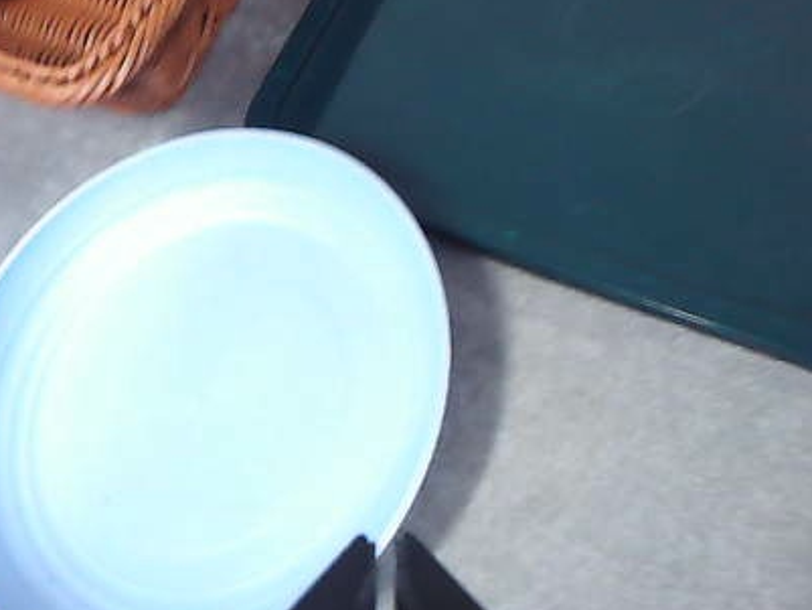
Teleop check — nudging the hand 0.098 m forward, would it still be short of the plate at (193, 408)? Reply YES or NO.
YES

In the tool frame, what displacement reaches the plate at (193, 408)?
left 0.069 m, then down 0.071 m, then forward 0.199 m

